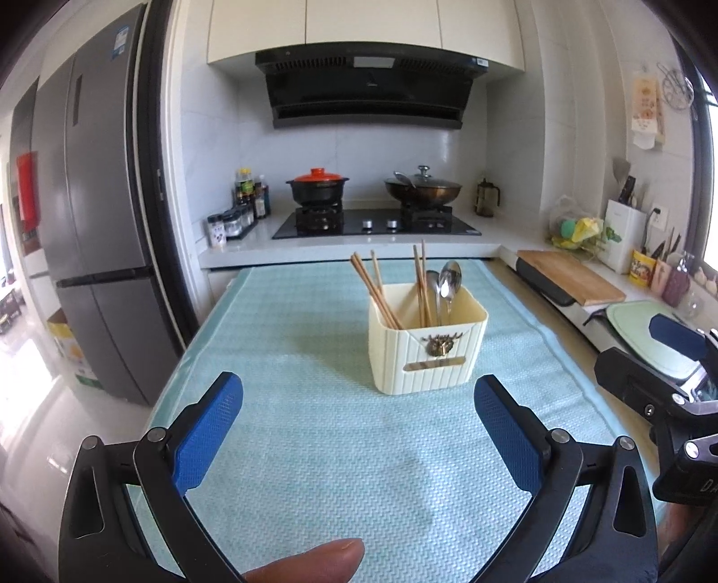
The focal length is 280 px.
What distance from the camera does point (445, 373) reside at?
1.274 ft

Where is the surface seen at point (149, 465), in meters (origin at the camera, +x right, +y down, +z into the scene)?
(-0.057, 0.046, 0.049)

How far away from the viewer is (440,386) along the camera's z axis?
40.3cm

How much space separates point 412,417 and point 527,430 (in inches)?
12.52

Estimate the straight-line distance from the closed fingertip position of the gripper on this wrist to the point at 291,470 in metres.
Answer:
0.255

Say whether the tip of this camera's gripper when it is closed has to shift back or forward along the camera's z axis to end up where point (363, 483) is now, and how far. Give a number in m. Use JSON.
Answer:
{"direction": "forward", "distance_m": 0.145}

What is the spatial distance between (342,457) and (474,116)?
1.517 m

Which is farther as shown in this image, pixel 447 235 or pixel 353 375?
pixel 447 235

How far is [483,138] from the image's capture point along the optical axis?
1167 mm

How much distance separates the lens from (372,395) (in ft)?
1.328

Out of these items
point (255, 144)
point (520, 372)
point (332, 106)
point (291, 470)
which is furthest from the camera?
point (255, 144)

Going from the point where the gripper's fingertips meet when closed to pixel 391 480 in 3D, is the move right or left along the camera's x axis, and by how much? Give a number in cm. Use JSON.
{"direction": "right", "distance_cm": 4.2}

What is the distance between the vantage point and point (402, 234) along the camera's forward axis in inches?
35.82

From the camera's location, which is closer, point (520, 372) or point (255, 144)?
point (520, 372)

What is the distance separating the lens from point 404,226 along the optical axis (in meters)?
1.003

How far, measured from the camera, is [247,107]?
104.7 centimetres

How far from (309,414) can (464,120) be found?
4.731 feet

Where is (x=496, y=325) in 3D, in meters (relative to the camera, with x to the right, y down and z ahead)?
(0.305, 0.062, 0.549)

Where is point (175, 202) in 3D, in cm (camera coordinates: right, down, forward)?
(-53.9, -28.1, 66.3)

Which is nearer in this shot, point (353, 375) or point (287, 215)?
point (353, 375)

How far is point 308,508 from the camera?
0.801 ft

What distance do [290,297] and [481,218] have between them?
3.244ft

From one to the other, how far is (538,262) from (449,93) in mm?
841

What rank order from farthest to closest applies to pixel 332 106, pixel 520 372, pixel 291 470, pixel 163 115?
1. pixel 332 106
2. pixel 163 115
3. pixel 520 372
4. pixel 291 470

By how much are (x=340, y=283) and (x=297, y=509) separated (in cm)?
56.5

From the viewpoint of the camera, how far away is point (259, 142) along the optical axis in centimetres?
114.2

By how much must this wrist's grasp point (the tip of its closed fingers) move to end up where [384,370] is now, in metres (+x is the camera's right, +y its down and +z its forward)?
(0.040, 0.068, 0.249)
